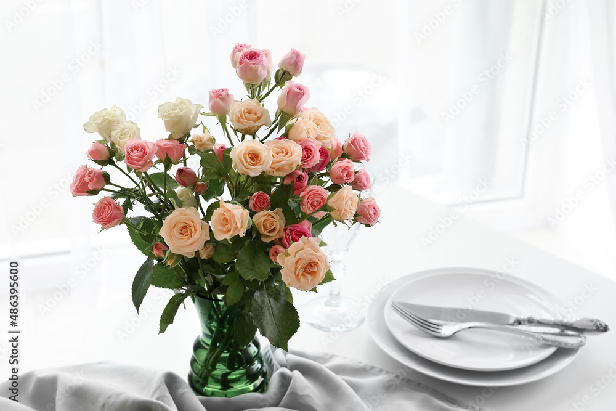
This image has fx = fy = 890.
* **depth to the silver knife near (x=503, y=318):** 103.2 centimetres
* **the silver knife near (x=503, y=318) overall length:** 24.9 centimetres
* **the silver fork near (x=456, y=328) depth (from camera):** 102.4 centimetres
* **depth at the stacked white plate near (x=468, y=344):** 101.7 centimetres
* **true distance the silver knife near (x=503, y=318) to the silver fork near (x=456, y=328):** 5.8 centimetres
